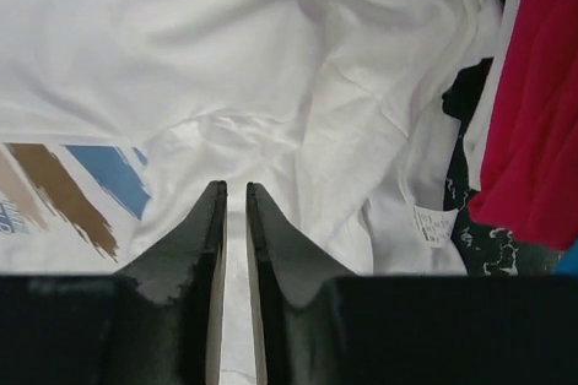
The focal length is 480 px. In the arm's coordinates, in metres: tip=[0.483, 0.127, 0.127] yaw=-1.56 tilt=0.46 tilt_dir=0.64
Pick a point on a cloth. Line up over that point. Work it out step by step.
Cloth: pixel (556, 158)
Spot straight below the gripper: (293, 76)
Gap right in the image ≈ 0.096 m
Gap up in the image ≈ 0.006 m, after correcting for the viewing angle (in raw pixels, the point is below the landing spot)
Image right, in the arm's axes = (cos(yaw), sin(yaw)) = (cos(-1.56), sin(-1.56)) = (0.011, -1.000)
Image up, in the arm's axes = (-sin(yaw), cos(yaw)) = (1.000, 0.011)
Move = gap right · image right + gap up · image up = 0.096 · (0.011, -1.000) + 0.006 · (1.000, 0.011) = (0.007, -0.096) m
Goal = tip + move = (0.483, 0.127) + (0.007, -0.096) = (0.490, 0.031) m
Distance to move = √(0.007² + (-0.096)²) = 0.096 m
Lined up to begin with (within 0.02 m)? 0.096 ≥ 0.02, so no
